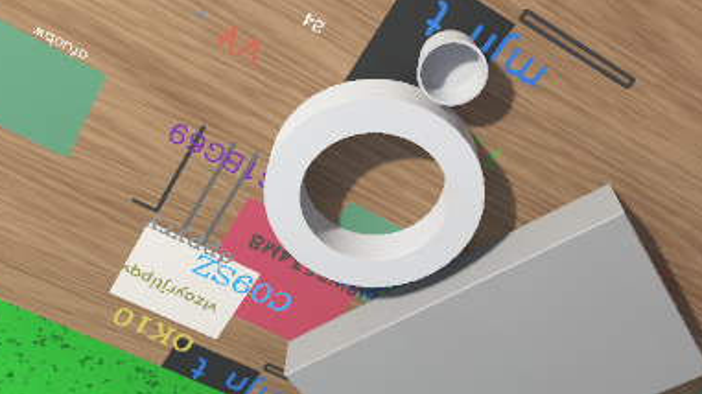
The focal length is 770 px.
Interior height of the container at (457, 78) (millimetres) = 14
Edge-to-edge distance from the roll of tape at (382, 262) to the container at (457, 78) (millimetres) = 4
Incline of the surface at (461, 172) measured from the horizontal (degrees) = 0
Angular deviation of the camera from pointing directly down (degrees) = 31
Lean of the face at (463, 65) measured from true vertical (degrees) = 89
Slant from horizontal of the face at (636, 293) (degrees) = 0
